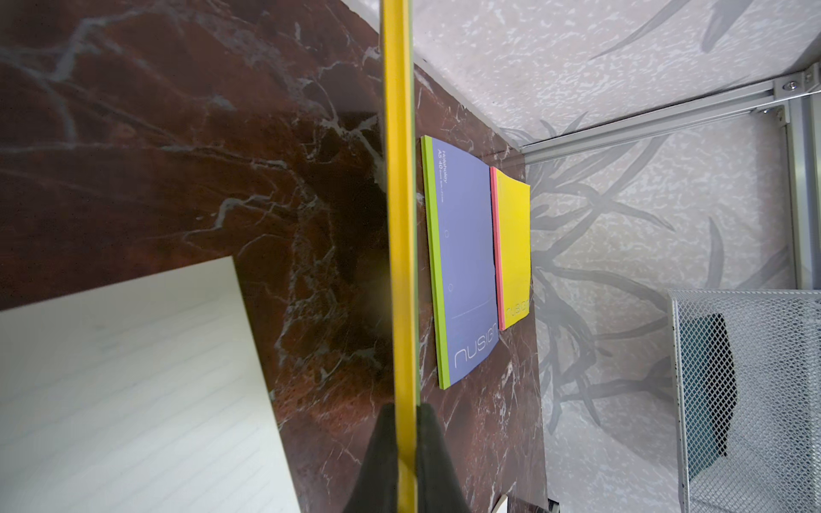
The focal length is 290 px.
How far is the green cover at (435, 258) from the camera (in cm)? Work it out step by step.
Real size ≈ 21.2 cm
Edges: (426, 136), (445, 388)
Size in the image = √((445 - 426)² + (388 - 136)²) = 253 px
Distance = focal length · real size / size in the image = 290 · 21.2 / 253 = 24.3 cm
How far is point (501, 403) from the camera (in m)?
0.39
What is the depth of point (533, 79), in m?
0.38
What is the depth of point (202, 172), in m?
0.12
